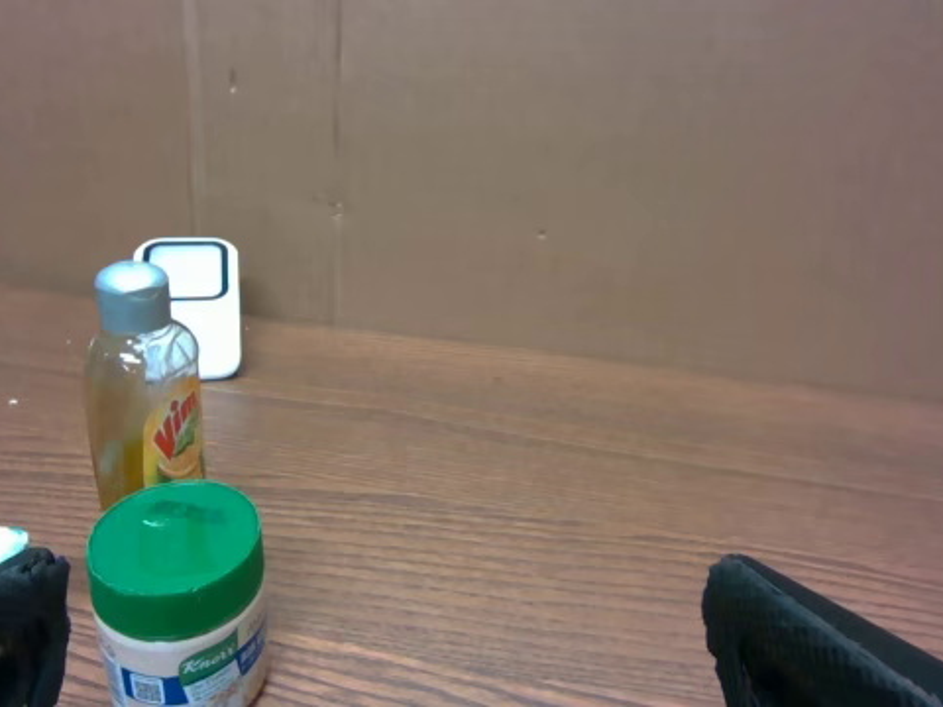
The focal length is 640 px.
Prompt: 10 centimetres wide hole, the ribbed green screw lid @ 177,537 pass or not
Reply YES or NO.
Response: YES.

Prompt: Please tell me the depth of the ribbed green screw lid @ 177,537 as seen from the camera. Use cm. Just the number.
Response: 24.6

